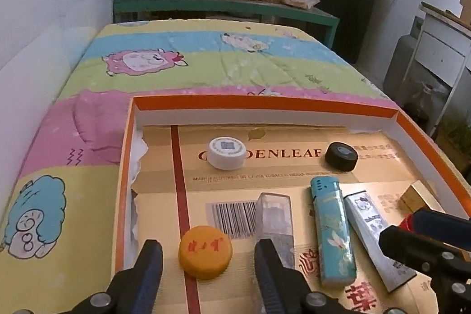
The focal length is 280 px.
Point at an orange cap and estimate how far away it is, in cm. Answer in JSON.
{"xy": [205, 251], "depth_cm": 14.6}
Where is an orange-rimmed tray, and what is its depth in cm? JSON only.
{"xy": [269, 102], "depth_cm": 24.6}
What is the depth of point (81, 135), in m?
0.233
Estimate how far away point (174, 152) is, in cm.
22.3
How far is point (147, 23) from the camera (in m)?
0.537
